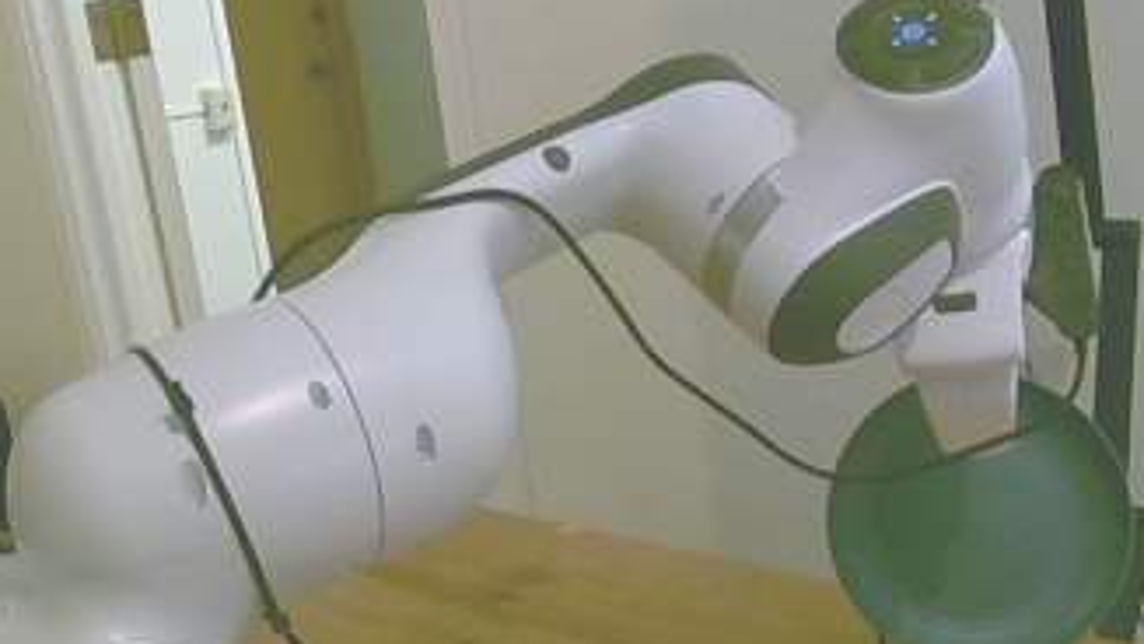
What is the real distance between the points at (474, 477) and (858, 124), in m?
0.23
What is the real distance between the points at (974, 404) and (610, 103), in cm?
24.5
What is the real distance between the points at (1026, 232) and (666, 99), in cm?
19.5
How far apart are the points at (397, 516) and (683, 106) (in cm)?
27.2
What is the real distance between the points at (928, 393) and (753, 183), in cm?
16.8
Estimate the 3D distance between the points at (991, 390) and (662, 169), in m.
0.21
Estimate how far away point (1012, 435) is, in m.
0.72
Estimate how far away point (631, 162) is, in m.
0.66
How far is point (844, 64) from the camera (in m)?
0.59
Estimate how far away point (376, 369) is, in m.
0.47
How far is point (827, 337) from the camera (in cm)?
61.2
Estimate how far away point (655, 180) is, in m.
0.65
